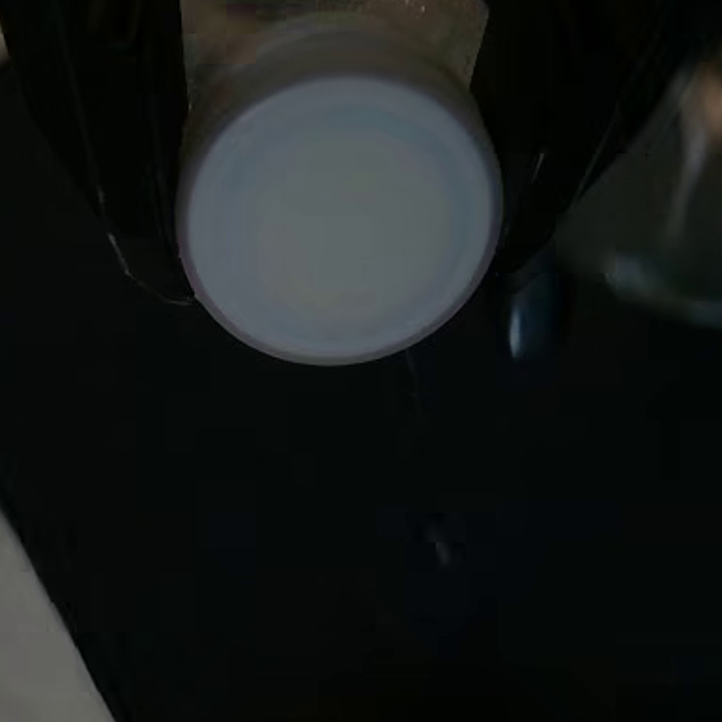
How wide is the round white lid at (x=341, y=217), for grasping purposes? 3.4 cm
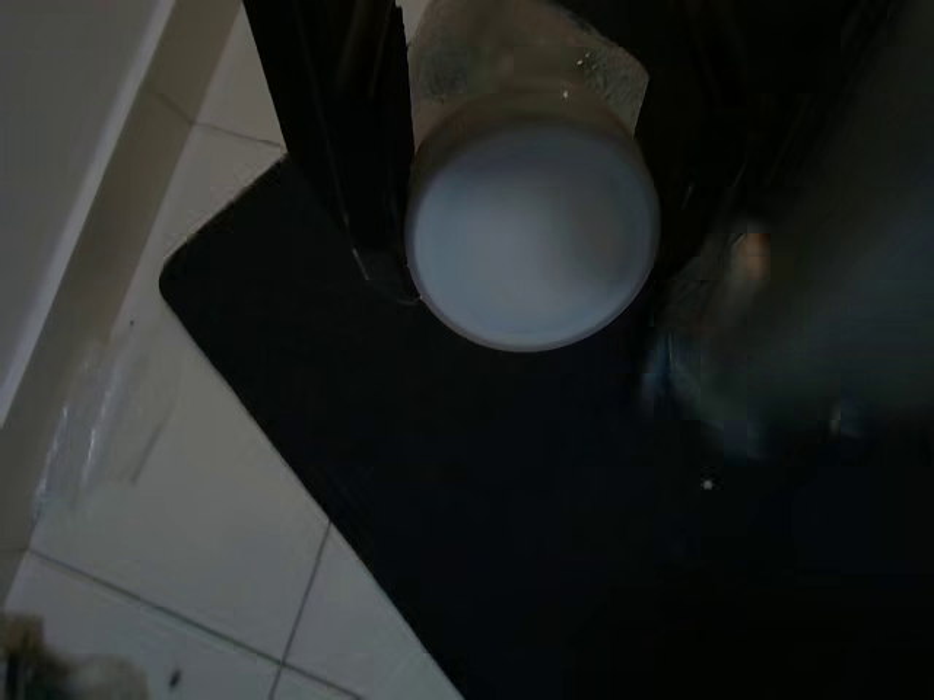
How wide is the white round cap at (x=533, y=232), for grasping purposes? 3.3 cm
